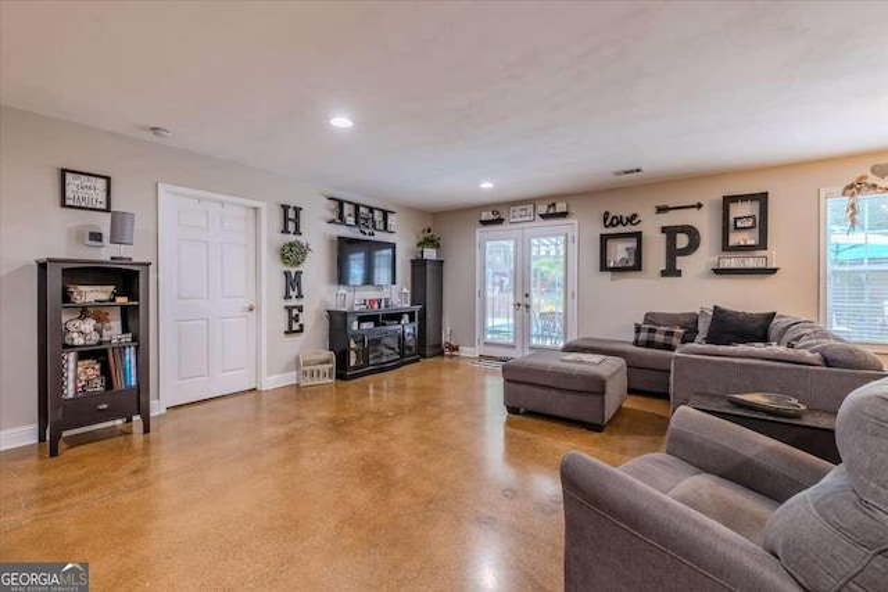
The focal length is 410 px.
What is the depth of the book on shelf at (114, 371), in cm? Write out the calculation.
Opposite edges: (113, 347), (117, 389)
True span: about 32.0 cm
Span in the image = sqrt((117 - 113)^2 + (389 - 347)^2) = 42 px
Depth = focal length * true span / span in the image = 410 * 32.0 / 42 = 312.4 cm
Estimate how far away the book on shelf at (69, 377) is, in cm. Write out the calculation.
Opposite edges: (70, 351), (69, 398)
True span: about 33.1 cm
Span in the image = sqrt((70 - 69)^2 + (398 - 351)^2) = 47 px
Depth = focal length * true span / span in the image = 410 * 33.1 / 47 = 288.7 cm
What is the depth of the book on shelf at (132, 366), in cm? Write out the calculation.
Opposite edges: (131, 344), (132, 386)
True span: about 32.7 cm
Span in the image = sqrt((132 - 131)^2 + (386 - 344)^2) = 42 px
Depth = focal length * true span / span in the image = 410 * 32.7 / 42 = 319.2 cm
